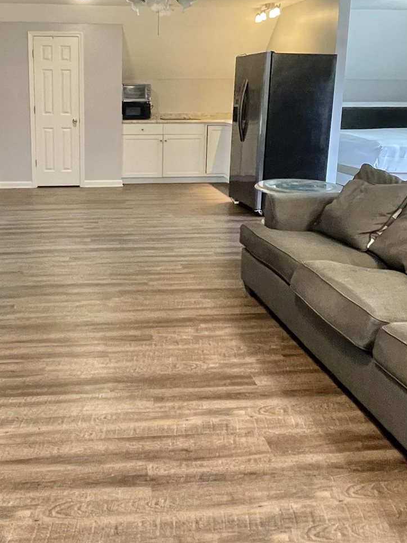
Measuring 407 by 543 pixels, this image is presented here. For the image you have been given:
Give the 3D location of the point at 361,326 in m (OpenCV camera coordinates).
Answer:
(0.61, 0.20, 2.39)

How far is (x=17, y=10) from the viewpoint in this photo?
5.87m

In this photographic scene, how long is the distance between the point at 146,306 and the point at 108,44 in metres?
4.41

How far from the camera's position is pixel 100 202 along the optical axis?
6137mm

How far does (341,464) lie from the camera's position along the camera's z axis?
7.33ft

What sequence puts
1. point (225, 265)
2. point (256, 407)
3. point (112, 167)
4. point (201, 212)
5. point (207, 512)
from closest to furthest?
point (207, 512) → point (256, 407) → point (225, 265) → point (201, 212) → point (112, 167)

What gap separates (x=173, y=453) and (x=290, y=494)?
0.43m

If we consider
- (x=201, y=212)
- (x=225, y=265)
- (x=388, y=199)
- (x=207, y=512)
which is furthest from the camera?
(x=201, y=212)

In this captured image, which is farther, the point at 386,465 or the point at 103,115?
the point at 103,115

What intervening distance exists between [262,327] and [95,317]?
98 cm

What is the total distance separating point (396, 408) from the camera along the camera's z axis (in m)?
2.27

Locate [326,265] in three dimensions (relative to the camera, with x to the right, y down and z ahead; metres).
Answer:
(0.58, -0.06, 2.83)

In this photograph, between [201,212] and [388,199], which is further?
[201,212]

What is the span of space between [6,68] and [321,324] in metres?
5.33

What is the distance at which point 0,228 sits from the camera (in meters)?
4.88

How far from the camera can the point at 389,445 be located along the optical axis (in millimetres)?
2381

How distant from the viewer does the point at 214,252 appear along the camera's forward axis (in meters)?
4.56

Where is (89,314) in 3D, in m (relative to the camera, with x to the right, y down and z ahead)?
(-0.72, 0.24, 3.24)

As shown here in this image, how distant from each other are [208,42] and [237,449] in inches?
244

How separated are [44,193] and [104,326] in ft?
12.9

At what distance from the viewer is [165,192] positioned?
684 cm

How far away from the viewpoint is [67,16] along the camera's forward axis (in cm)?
614

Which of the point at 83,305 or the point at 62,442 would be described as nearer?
the point at 62,442
